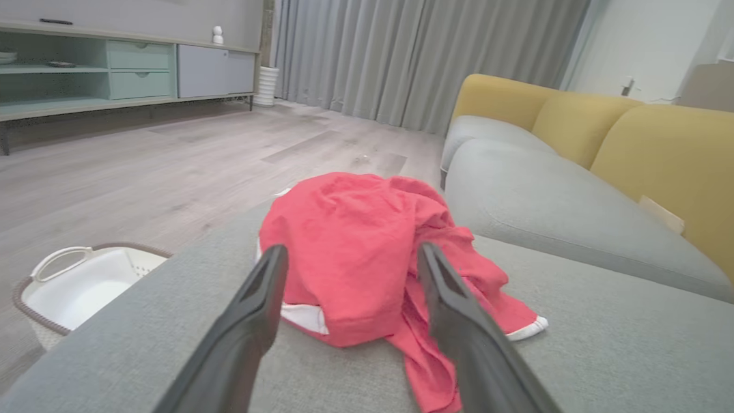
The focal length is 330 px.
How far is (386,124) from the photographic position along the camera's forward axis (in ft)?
12.483

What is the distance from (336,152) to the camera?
7.457 ft

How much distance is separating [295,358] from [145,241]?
37.71 inches

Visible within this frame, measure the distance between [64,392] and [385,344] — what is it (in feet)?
0.765

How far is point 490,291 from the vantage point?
31.8cm

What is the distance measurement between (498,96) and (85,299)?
9.480 feet

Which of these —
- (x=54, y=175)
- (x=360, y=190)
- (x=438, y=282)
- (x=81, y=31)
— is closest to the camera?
(x=438, y=282)

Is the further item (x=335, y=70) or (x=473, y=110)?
(x=335, y=70)

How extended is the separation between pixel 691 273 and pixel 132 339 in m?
0.952

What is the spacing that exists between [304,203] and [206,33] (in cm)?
303.4

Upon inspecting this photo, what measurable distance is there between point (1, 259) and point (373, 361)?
3.564ft

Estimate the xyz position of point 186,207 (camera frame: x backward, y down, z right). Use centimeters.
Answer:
(-120.1, 0.2, -67.0)

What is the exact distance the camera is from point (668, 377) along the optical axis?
293 mm

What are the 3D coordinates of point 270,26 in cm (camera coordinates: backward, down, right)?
(-317.3, -170.2, -90.9)

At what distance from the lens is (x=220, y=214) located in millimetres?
1199

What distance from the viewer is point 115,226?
39.74 inches

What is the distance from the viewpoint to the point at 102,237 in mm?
949

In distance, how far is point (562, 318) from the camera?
13.60 inches

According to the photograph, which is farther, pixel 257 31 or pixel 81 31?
pixel 257 31

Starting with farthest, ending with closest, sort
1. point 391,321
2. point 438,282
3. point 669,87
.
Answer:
point 669,87, point 391,321, point 438,282

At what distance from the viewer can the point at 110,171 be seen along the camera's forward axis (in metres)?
1.347

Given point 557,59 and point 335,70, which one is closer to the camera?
point 557,59

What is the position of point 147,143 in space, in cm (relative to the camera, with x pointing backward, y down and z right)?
(-173.1, -34.2, -117.5)
